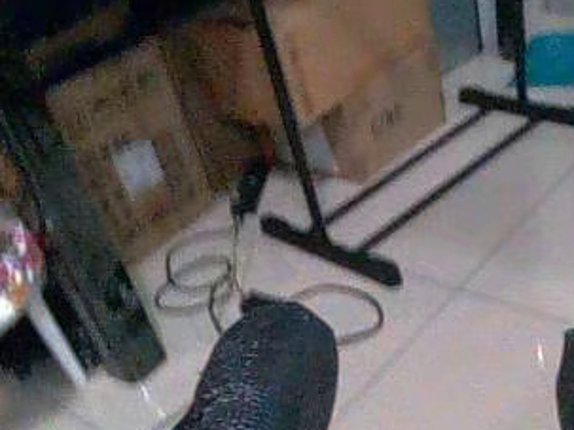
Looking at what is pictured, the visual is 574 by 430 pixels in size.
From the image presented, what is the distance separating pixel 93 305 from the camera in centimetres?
123.5

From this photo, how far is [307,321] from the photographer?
0.097 metres

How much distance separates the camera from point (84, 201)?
119.2 cm

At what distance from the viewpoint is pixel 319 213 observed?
141.9 centimetres

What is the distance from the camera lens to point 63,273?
1212mm

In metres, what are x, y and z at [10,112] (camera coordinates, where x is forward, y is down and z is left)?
(1.090, -0.131, 0.358)

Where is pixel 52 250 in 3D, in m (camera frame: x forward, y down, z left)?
(1.196, 0.056, 0.341)

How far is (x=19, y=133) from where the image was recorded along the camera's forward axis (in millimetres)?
1103

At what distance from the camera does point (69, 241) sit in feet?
3.887

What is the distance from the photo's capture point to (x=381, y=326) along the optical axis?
1.258 metres

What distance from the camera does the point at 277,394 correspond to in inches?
2.93

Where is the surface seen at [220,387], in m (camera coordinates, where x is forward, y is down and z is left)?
(0.077, 0.017, 0.006)
